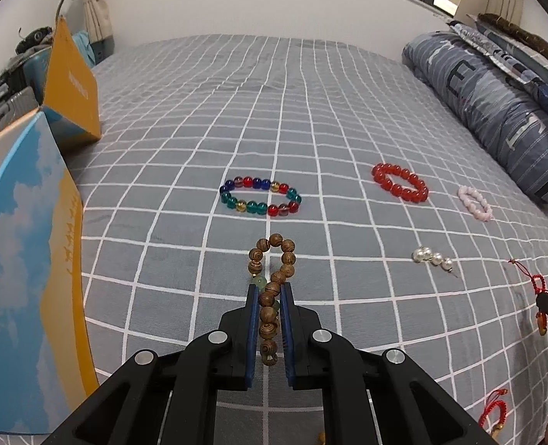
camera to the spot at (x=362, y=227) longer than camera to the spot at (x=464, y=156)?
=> no
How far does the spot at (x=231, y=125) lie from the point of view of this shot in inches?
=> 13.0 in
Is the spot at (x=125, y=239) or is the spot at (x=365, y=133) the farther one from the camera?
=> the spot at (x=365, y=133)
